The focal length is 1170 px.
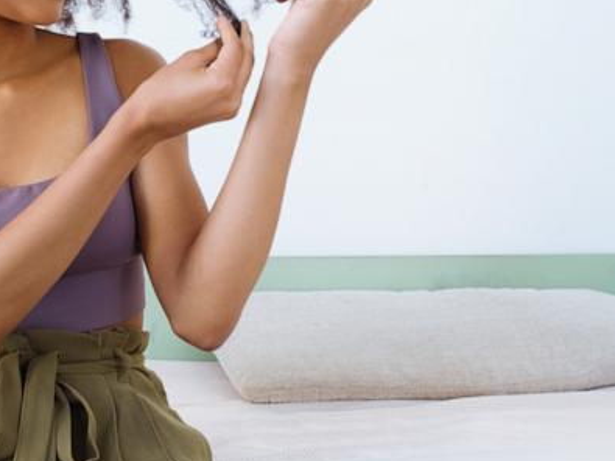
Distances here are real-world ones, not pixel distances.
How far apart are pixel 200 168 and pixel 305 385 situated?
0.65 meters

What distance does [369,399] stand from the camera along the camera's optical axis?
2.12 m

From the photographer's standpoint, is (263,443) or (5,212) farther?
(263,443)

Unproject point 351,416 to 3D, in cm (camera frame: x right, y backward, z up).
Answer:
(7, -197, -31)

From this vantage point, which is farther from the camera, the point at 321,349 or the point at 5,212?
the point at 321,349

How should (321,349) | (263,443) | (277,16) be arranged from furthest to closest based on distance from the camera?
1. (277,16)
2. (321,349)
3. (263,443)

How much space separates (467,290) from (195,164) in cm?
63

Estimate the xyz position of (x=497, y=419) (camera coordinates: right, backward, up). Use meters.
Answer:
(0.30, -1.95, -0.30)

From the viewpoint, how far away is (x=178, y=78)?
3.59ft

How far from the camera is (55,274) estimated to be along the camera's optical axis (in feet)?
3.55

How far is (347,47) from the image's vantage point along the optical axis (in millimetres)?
2596

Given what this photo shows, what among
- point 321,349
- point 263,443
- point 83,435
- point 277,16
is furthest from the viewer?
point 277,16

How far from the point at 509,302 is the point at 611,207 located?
57 cm

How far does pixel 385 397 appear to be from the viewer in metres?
2.12

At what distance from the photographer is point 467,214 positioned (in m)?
2.68

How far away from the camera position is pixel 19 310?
1.08 meters

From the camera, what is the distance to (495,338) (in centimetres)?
221

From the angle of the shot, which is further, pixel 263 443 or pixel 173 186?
pixel 263 443

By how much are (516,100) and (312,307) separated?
78 centimetres

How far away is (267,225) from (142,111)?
199 mm

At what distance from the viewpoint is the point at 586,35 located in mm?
2722

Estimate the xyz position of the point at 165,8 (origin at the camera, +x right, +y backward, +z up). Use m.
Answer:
(-0.31, -2.54, 0.49)

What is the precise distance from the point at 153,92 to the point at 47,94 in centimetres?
29
